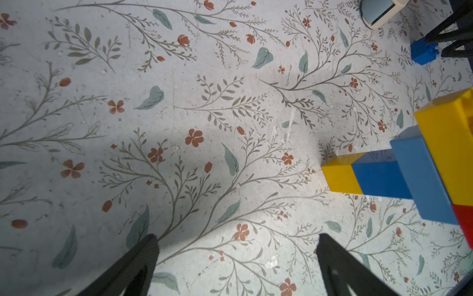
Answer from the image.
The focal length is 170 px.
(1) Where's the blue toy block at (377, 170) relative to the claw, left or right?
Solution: right
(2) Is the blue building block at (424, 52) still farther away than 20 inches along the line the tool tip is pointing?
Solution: no
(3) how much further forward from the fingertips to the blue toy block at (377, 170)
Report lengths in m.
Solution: 0.062 metres
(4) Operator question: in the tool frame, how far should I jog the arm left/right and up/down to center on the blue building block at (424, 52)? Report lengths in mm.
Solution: right by 333 millimetres, up by 96 millimetres
